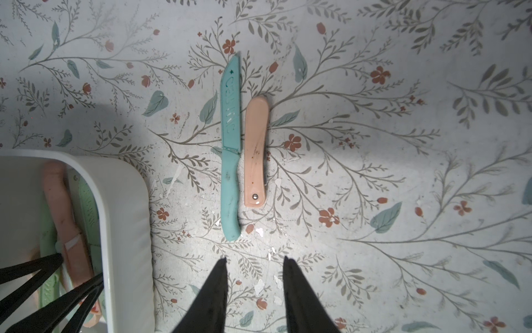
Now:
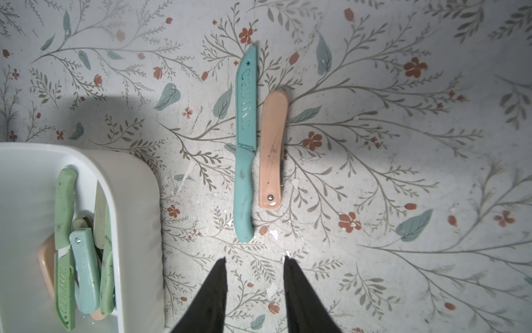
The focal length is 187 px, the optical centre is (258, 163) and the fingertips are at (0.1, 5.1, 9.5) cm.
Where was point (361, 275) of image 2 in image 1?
[341, 267]
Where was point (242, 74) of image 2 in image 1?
[226, 82]
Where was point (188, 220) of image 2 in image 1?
[177, 222]
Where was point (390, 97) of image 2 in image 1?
[360, 101]
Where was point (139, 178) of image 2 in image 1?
[129, 182]
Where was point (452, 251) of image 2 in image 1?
[420, 240]
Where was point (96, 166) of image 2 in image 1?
[86, 171]
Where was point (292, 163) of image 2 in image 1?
[275, 164]
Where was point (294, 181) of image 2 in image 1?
[277, 181]
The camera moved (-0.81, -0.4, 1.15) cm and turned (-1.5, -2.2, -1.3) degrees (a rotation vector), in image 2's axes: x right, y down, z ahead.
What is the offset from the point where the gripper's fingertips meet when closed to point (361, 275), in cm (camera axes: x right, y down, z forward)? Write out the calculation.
Match in image 1: (341, 267)
Lens distortion: small
With the camera's turn undone = (341, 267) rotated by (1.5, 2.2, 1.3) degrees = (346, 264)
Parallax in x = 346 - 361 = -15 px
Pixels from centre = 346 - 258 = 88 px
Depth = (focal length × move right - pixels from centre × move ahead) / parallax = (187 × (-0.81) - 88 × 1.15) / (-15) = (-151.47 - 101.2) / (-15) = -252.67 / (-15) = 16.8 cm
Right of the camera ≈ 9.3 cm
Down from the camera ≈ 9.4 cm
Offset = (right, down, depth) - fingertips = (9.3, 9.4, 16.8) - (0.1, 5.1, 9.5) = (9.2, 4.3, 7.3) cm
Would the fingertips close on that exact spot? no
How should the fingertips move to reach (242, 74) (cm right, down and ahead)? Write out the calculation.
Match in image 1: (226, 82)
Lens distortion: small
With the camera's turn undone = (226, 82) rotated by (1.5, 2.2, 1.3) degrees = (235, 76)
Parallax in x = 235 - 242 = -7 px, too small to triangulate
Depth by eye ≈ 17.1 cm
Right of the camera ≈ -1.5 cm
Down from the camera ≈ -7.6 cm
Offset = (right, down, depth) - fingertips = (-1.5, -7.6, 17.1) - (0.1, 5.1, 9.5) = (-1.6, -12.7, 7.6) cm
Would the fingertips close on that exact spot? no
